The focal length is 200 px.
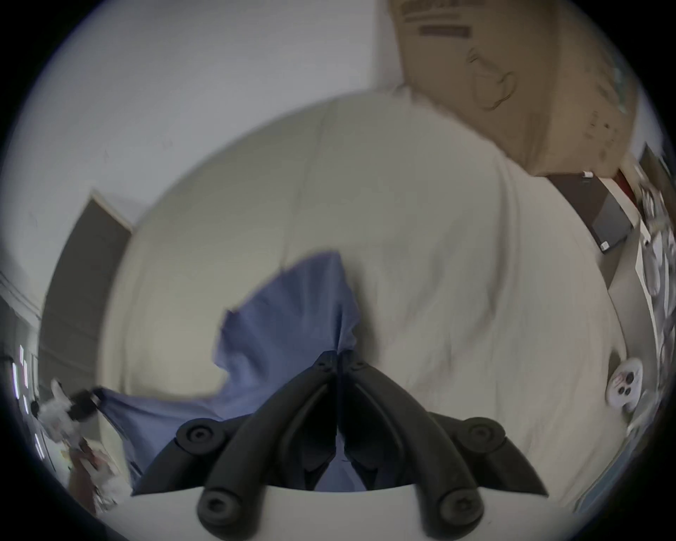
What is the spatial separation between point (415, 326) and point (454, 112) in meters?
0.496

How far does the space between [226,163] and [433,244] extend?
0.583 m

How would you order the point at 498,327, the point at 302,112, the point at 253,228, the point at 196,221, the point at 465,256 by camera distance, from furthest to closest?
1. the point at 302,112
2. the point at 196,221
3. the point at 253,228
4. the point at 465,256
5. the point at 498,327

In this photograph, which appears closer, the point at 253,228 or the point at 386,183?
the point at 386,183

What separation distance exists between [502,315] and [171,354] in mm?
433

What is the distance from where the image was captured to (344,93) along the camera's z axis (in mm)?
522

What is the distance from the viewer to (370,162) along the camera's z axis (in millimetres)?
280

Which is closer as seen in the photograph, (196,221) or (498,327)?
(498,327)

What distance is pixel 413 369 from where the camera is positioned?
0.148 meters

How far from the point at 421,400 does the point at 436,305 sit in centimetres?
8.5

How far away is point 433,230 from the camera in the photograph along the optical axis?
201 millimetres

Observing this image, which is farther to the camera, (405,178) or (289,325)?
(405,178)

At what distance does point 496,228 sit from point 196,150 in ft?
3.175

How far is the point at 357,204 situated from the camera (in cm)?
24.5

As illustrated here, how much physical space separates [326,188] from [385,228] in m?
0.116

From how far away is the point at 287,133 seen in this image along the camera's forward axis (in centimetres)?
43.7

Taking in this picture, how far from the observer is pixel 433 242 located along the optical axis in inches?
7.68

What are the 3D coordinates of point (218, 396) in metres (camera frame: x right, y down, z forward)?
(-0.140, 0.147, 0.176)

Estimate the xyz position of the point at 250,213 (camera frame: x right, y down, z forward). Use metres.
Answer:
(-0.146, -0.095, 0.303)

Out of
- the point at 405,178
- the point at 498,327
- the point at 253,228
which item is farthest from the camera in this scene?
the point at 253,228

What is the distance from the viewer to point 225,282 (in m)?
0.249

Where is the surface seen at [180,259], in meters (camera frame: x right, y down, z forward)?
(-0.316, -0.022, 0.320)

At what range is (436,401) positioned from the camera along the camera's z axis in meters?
0.130
